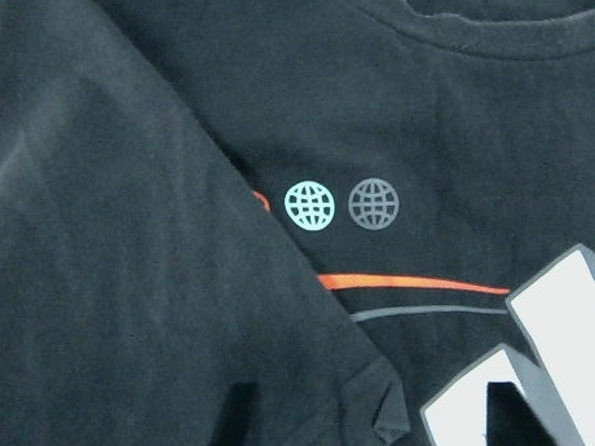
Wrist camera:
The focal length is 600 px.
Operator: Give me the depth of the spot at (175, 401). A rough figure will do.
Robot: 197 mm
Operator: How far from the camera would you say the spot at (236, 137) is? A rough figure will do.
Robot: 224 mm
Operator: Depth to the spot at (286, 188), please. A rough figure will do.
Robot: 223 mm
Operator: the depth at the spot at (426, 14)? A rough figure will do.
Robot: 242 mm
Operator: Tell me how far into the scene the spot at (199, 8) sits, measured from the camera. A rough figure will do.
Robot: 238 mm
